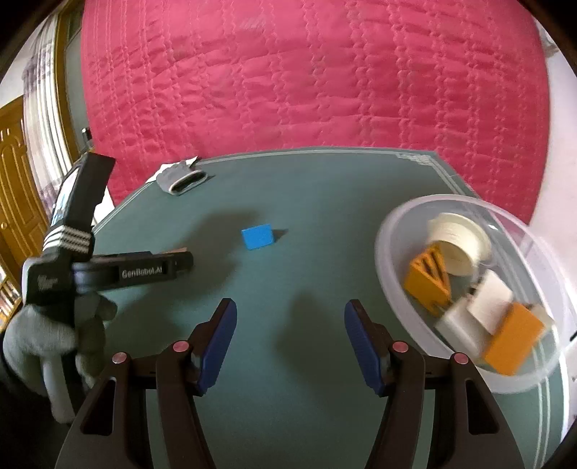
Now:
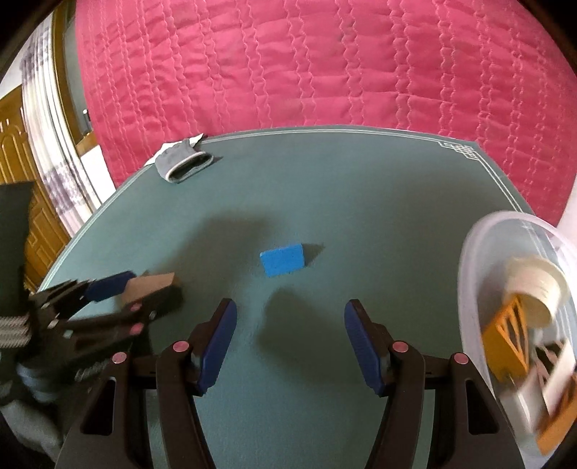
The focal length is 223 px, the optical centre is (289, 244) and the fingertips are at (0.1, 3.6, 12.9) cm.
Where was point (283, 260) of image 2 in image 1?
[259, 235]
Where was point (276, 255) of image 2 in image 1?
[253, 232]
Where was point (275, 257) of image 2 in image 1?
[253, 233]
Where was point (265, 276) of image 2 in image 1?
[246, 249]
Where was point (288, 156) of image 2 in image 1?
[267, 173]
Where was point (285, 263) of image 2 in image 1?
[260, 238]
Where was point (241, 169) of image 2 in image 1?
[230, 183]
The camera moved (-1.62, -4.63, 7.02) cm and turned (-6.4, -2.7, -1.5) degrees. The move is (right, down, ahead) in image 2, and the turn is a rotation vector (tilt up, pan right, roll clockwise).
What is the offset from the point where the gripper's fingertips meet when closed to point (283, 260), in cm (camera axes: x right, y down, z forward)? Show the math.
Same point in image 1: (259, 235)
Lens distortion: small
Corrected for the turn = (259, 235) rotated by (6.4, 2.7, 1.5) degrees = (270, 209)
Parallax in y = 209 − 260 = -51 px
Pixels from centre = 209 − 244 = -35 px
Depth = (focal length × move down − pixels from centre × move ahead) ÷ parallax = (223 × (-4.63) − (-35) × 7.02) ÷ (-51) = (-1032.49 − (-245.7)) ÷ (-51) = -786.79 ÷ (-51) = 15.4 cm
Right of the camera = (x − centre x) × depth ÷ focal length = (283 − 289) × 15.4 ÷ 223 = -0.4 cm
Down from the camera = (y − centre y) × depth ÷ focal length = (260 − 244) × 15.4 ÷ 223 = 1.1 cm
From the fingertips = (right, down, depth) − fingertips = (-0.4, 1.1, 15.4) − (0.1, 3.6, 12.9) = (-0.5, -2.5, 2.5) cm
Would the fingertips close on that exact spot? no
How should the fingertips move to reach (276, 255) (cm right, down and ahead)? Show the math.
Same point in image 1: (253, 232)
Lens distortion: small
Corrected for the turn = (253, 232) rotated by (6.4, 2.7, 1.5) degrees = (264, 206)
Parallax in y = 206 − 255 = -49 px
Pixels from centre = 206 − 244 = -38 px
Depth = (focal length × move down − pixels from centre × move ahead) ÷ parallax = (223 × (-4.63) − (-38) × 7.02) ÷ (-49) = (-1032.49 − (-266.76)) ÷ (-49) = -765.73 ÷ (-49) = 15.6 cm
Right of the camera = (x − centre x) × depth ÷ focal length = (276 − 289) × 15.6 ÷ 223 = -0.9 cm
Down from the camera = (y − centre y) × depth ÷ focal length = (255 − 244) × 15.6 ÷ 223 = 0.8 cm
From the fingertips = (right, down, depth) − fingertips = (-0.9, 0.8, 15.6) − (0.1, 3.6, 12.9) = (-1.0, -2.8, 2.7) cm
Would the fingertips close on that exact spot? no
